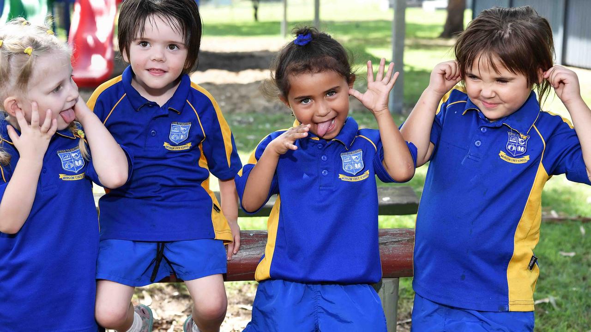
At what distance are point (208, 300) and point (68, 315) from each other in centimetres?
54

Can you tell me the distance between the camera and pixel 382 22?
79.4ft

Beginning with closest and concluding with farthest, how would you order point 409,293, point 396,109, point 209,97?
point 209,97 → point 409,293 → point 396,109

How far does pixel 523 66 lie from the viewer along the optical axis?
2.34 meters

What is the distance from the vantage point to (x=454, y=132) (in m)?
2.52

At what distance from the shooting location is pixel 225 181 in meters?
2.90

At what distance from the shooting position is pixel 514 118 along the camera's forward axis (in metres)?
2.43

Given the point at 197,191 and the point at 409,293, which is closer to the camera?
the point at 197,191

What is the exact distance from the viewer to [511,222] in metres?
2.40

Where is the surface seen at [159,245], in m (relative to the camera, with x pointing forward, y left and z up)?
(2.62, 0.56, -0.33)

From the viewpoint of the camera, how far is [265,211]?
3488 mm

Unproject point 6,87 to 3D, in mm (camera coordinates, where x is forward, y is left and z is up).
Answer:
(2297, 1043, 283)

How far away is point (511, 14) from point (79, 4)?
669 cm

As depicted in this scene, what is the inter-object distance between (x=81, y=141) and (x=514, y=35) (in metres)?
1.68

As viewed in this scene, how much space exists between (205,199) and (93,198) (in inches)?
18.0

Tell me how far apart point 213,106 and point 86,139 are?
57 centimetres

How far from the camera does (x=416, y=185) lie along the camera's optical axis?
19.5 feet

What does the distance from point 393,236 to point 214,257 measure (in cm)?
84

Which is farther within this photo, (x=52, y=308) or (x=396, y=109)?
(x=396, y=109)

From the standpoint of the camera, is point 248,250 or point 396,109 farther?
point 396,109

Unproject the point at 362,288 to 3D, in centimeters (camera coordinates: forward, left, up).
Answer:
(247, -26, -48)

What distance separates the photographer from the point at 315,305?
242 cm

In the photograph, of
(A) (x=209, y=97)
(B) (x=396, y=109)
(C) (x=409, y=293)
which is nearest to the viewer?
(A) (x=209, y=97)
